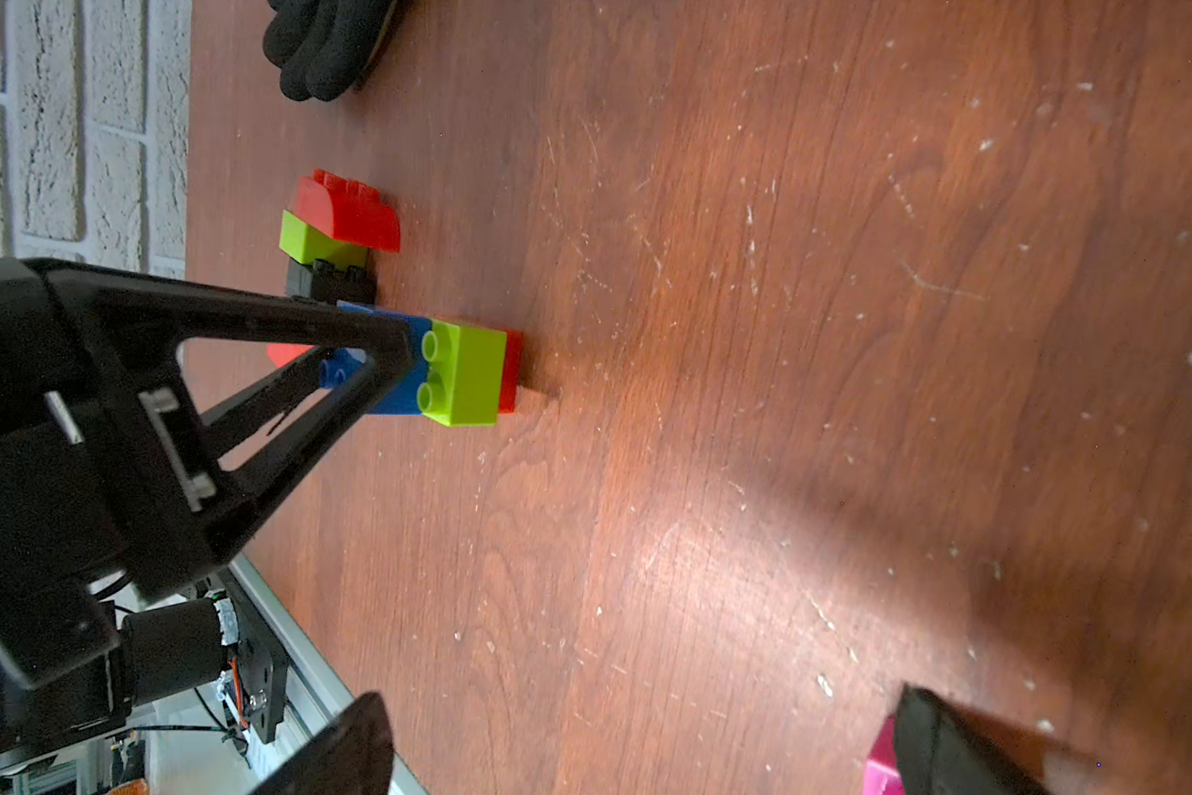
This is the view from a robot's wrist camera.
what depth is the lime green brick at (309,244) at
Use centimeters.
Around 25.8cm.

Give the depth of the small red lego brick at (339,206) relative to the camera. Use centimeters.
23.9cm from the camera.

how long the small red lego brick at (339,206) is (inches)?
I'd guess 2.0in.

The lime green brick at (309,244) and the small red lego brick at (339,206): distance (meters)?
Around 0.034m, point to point.

